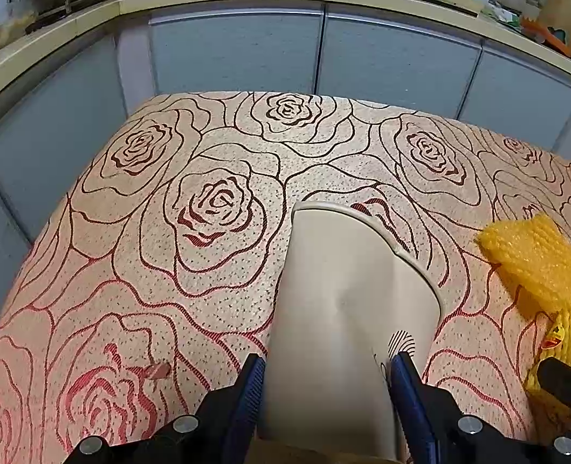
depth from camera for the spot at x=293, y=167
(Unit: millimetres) 247 millimetres from the camera.
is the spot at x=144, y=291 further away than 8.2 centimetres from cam yes
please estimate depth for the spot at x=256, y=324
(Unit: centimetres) Around 16.1 centimetres.
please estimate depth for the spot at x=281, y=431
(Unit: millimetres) 90 millimetres.
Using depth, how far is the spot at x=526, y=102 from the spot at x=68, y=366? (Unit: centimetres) My estimate is 98.3 centimetres.
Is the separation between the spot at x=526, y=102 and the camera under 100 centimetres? yes
